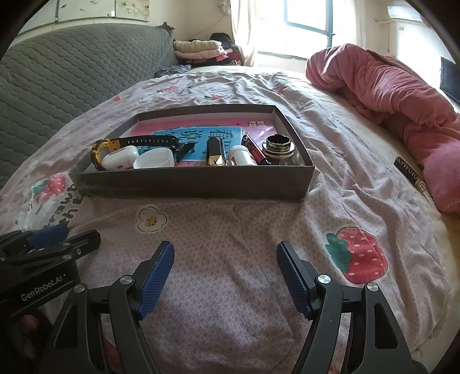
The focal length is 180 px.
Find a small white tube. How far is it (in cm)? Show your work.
Position in the image: (243, 157)
Edges: (227, 155), (251, 155)
Span in the image = 251 − 227 = 24 px
Physical span ≈ 2.4 cm
Distance = focal length × physical span ÷ span in the image = 180 × 2.4 ÷ 24 = 18.0 cm
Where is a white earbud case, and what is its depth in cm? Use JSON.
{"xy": [119, 160], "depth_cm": 20.4}
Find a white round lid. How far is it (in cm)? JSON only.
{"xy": [155, 160], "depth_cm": 20.1}
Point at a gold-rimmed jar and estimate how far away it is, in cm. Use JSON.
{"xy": [280, 150], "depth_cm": 17.4}
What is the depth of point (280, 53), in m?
2.01
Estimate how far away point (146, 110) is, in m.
0.43
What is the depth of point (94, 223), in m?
0.16
